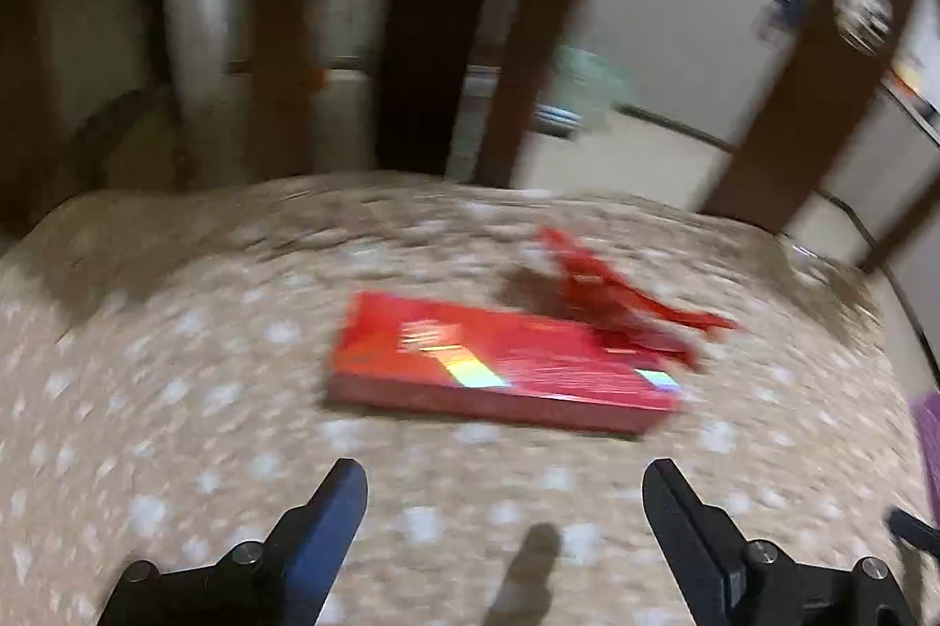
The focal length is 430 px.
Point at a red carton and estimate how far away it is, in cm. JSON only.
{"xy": [405, 354], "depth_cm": 15.9}
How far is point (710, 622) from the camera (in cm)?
6.6
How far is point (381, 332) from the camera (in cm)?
16.2
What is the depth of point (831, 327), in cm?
29.9
